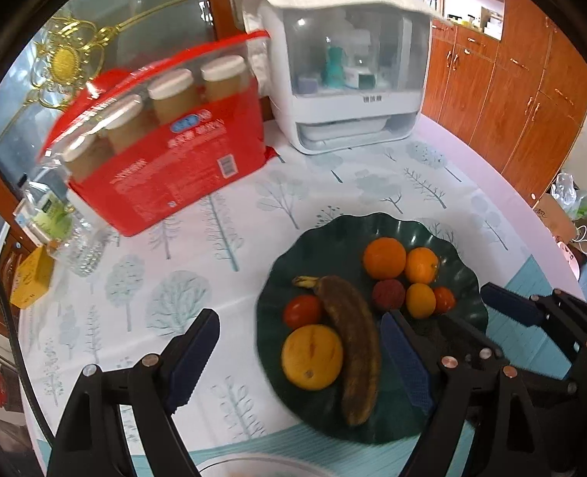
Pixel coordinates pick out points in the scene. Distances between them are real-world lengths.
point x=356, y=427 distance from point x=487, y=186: 43.0 cm.
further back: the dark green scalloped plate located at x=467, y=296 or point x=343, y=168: Point x=343, y=168.
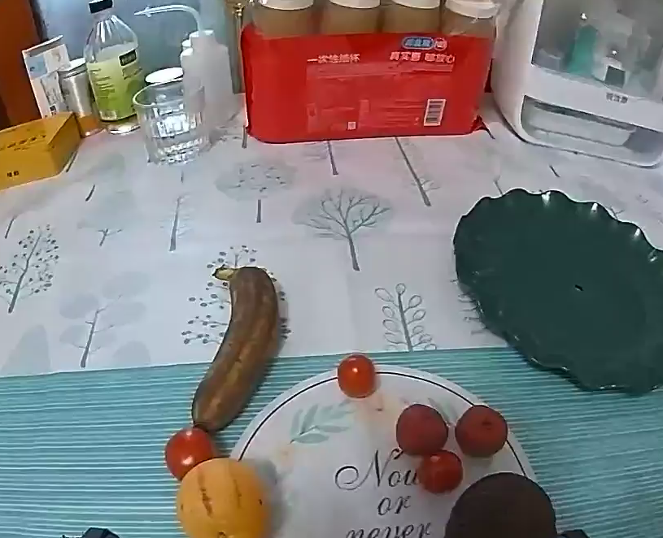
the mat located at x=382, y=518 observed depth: 27.3 cm.
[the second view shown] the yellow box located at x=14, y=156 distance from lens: 55.1 cm.
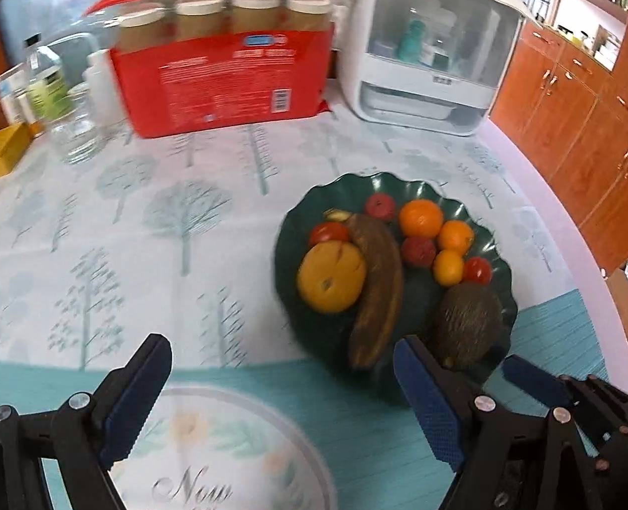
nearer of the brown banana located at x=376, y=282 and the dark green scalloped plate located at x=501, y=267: The brown banana.
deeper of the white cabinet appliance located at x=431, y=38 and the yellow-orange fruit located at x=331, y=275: The white cabinet appliance.
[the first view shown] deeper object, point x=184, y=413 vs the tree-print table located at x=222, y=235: The tree-print table located at x=222, y=235.
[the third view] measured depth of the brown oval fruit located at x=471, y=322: 20.6 cm.
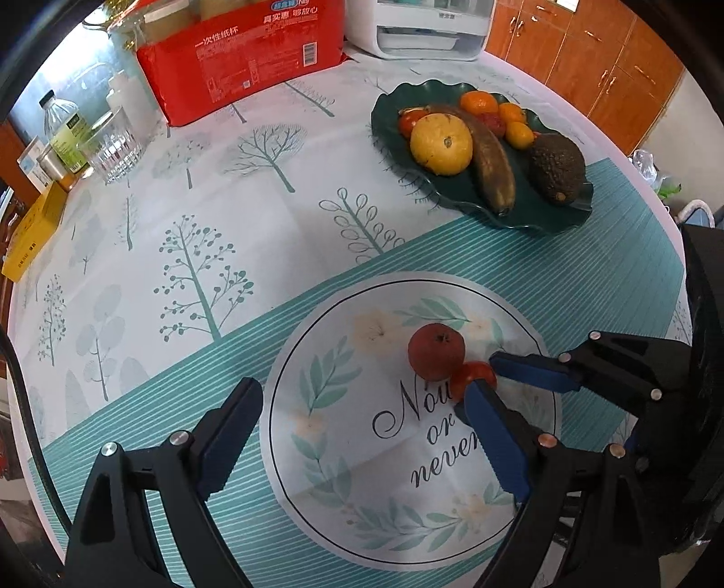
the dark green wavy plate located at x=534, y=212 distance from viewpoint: 20.2 cm.
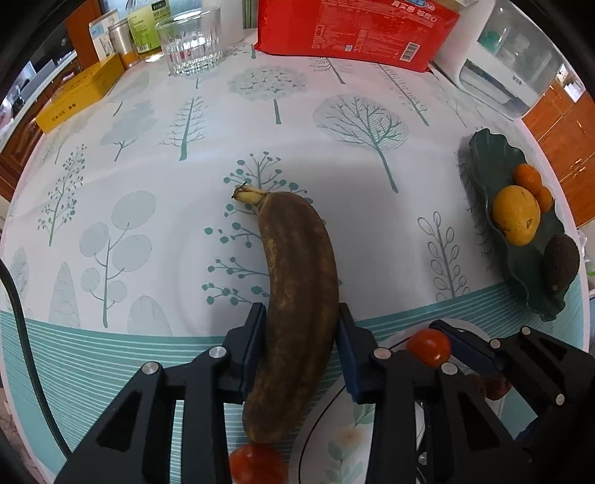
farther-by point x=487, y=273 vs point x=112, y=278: 2.5 cm.
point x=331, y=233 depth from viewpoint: 14.7 cm.
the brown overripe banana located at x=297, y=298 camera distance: 10.1 cm.
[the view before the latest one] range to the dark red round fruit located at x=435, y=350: 14.4 cm.
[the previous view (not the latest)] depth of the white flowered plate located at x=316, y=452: 14.7 cm.
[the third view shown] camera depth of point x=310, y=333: 22.5 cm.
